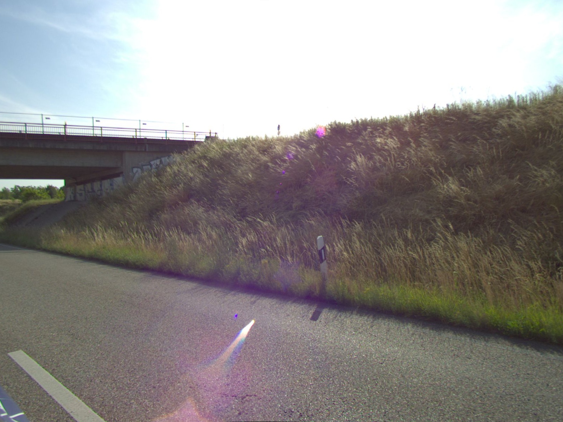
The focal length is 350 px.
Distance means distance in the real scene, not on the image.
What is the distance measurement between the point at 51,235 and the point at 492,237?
20690 mm

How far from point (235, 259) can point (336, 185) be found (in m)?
6.03

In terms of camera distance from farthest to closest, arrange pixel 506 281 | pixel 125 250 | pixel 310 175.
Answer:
pixel 310 175, pixel 125 250, pixel 506 281

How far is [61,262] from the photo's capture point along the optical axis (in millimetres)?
11262

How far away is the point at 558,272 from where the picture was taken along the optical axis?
6.64 metres

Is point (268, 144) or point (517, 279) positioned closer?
point (517, 279)

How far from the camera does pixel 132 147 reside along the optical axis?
89.2 ft

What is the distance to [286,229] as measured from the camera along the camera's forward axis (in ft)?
38.9

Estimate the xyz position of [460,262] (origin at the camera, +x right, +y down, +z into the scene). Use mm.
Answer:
(3613, 1017, 7283)

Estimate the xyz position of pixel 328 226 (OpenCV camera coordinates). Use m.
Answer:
(1.29, 0.42, 9.87)

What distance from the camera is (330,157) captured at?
50.0ft

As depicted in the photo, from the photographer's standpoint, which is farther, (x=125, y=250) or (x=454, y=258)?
(x=125, y=250)

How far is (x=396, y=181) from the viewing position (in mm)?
11489

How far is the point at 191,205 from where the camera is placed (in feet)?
56.1

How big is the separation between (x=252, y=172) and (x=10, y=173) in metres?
25.3

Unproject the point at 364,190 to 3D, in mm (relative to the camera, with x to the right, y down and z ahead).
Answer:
(2725, -673, 11765)

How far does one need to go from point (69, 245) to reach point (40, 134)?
16.0m

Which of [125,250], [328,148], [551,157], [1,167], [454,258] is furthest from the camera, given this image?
[1,167]

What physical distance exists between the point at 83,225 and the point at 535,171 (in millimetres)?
22140

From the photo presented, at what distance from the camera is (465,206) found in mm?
8858

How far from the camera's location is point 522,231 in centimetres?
784

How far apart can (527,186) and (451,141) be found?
12.7ft

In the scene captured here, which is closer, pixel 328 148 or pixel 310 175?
pixel 310 175
